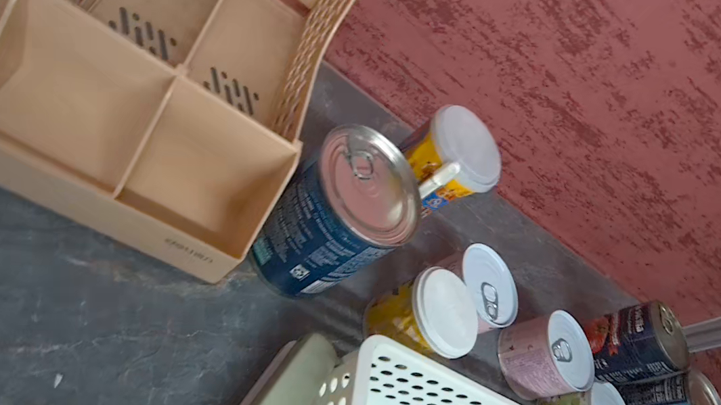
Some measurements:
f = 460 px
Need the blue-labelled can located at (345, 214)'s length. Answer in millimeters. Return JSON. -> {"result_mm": 131}
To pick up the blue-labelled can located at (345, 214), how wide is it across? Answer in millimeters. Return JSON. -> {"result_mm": 74}
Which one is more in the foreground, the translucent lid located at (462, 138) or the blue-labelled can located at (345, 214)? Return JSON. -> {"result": "blue-labelled can"}
